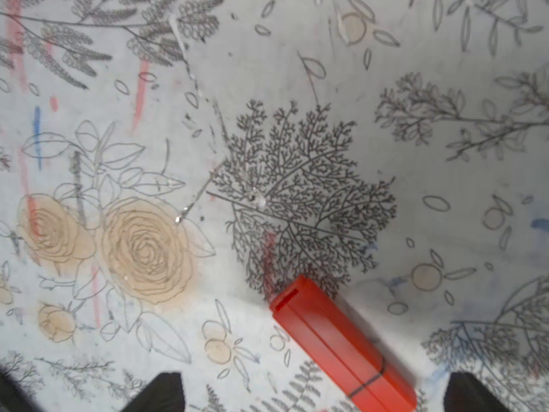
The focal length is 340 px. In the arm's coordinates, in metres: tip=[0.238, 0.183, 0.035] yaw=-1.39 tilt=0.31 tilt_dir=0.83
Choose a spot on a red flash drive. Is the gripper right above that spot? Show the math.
Red flash drive: at (306, 312)
Going straight down, the gripper lands at: (325, 350)
Error right in the image: about -0.006 m
Error up in the image: about 0.012 m
Image right, in the arm's axes = (cos(yaw), sin(yaw)) = (cos(-1.39), sin(-1.39)) = (0.180, -0.984)
Image up, in the arm's axes = (-sin(yaw), cos(yaw)) = (0.984, 0.180)
Move = error right * image right + error up * image up = -0.006 * (0.180, -0.984) + 0.012 * (0.984, 0.180) = (0.011, 0.008) m
New position = tip + move = (0.238, 0.183) + (0.011, 0.008) = (0.249, 0.191) m
Length of the move = sqrt(0.011^2 + 0.008^2) = 0.014 m
Lined up (within 0.02 m)? 0.014 < 0.02, so yes
